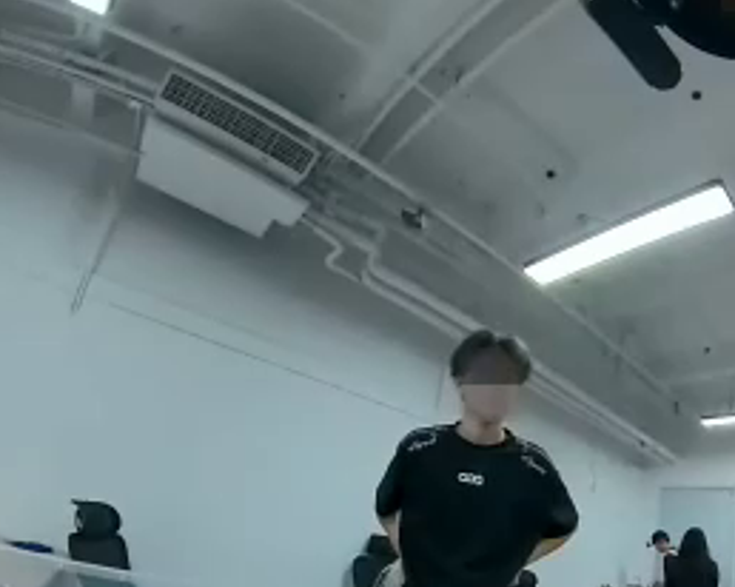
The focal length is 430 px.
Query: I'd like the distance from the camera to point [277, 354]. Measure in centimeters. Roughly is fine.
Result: about 296 cm
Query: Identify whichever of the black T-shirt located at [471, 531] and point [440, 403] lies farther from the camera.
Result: point [440, 403]
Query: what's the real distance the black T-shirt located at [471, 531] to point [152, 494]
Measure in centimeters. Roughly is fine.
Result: about 203 cm
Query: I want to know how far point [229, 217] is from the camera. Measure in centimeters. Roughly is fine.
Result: about 289 cm
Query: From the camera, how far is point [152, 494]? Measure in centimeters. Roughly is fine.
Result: about 224 cm
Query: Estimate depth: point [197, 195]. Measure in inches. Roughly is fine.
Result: about 108 in
